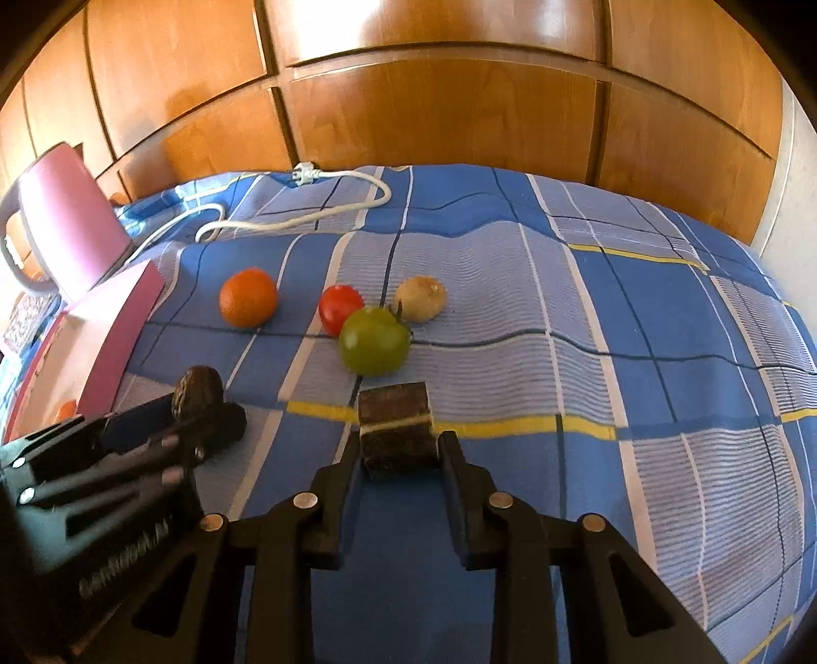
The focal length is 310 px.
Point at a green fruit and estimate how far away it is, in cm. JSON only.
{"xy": [373, 342], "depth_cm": 13.7}
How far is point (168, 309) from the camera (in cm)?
20.9
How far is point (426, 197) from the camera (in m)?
0.265
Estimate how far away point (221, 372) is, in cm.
16.3
